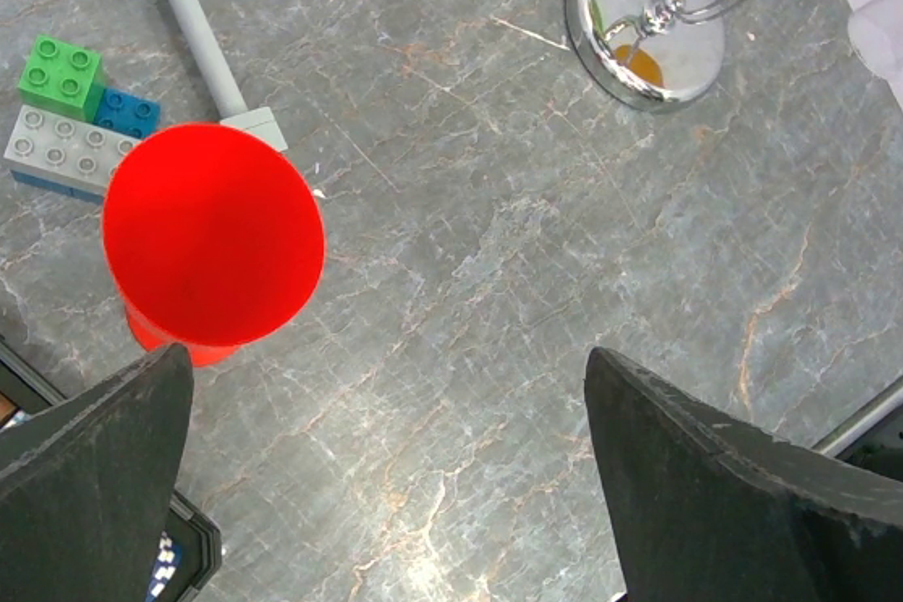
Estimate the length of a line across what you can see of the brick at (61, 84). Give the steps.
Physical size ≈ 3.5 cm
Endpoints: (52, 112), (74, 46)
Size in pixels = √((74 − 52)² + (112 − 46)²) = 70 px
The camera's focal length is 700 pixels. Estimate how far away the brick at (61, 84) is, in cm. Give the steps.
Distance = focal length × physical size ÷ size in pixels = 700 × 3.5 ÷ 70 = 35.0 cm
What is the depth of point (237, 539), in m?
0.396
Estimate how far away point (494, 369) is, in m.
0.471
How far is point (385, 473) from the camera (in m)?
0.432
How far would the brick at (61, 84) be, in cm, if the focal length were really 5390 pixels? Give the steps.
Distance = focal length × physical size ÷ size in pixels = 5390 × 3.5 ÷ 70 = 269.5 cm
